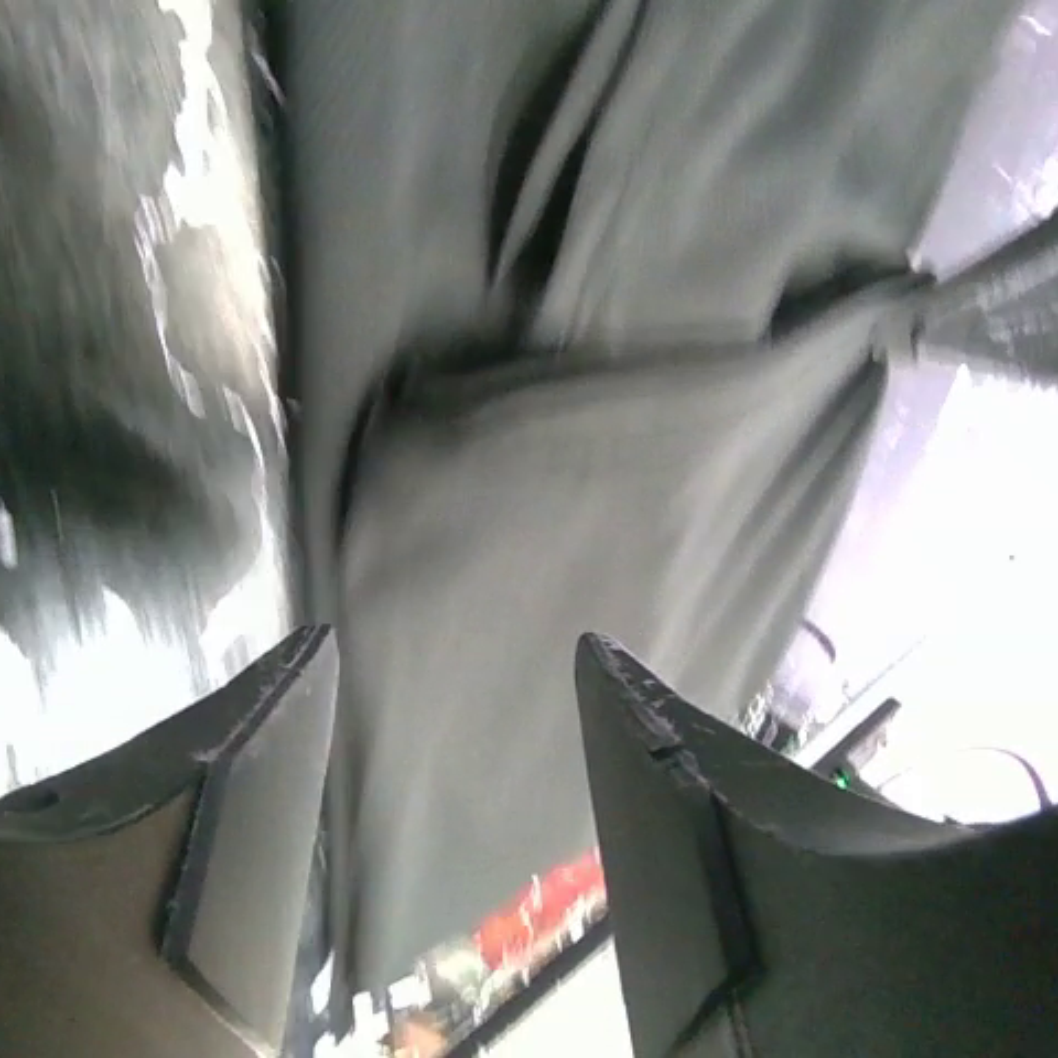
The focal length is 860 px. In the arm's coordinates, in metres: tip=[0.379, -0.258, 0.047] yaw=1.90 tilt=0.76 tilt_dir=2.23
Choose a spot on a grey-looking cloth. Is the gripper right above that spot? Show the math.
Grey-looking cloth: pixel (622, 225)
Going straight down, the gripper lands at: (349, 562)
Error right in the picture ≈ 0.069 m
Error up in the picture ≈ 0.053 m
Picture right, in the arm's axes = (cos(yaw), sin(yaw)) = (cos(1.90), sin(1.90)) = (-0.323, 0.946)
Picture up, in the arm's axes = (-sin(yaw), cos(yaw)) = (-0.946, -0.323)
Move = error right * picture right + error up * picture up = 0.069 * (-0.323, 0.946) + 0.053 * (-0.946, -0.323) = (-0.072, 0.048) m
New position = tip + move = (0.379, -0.258) + (-0.072, 0.048) = (0.307, -0.210) m
Length of the move = sqrt((-0.072)^2 + 0.048^2) = 0.087 m
Lined up (within 0.02 m)? 0.087 >= 0.02, so no
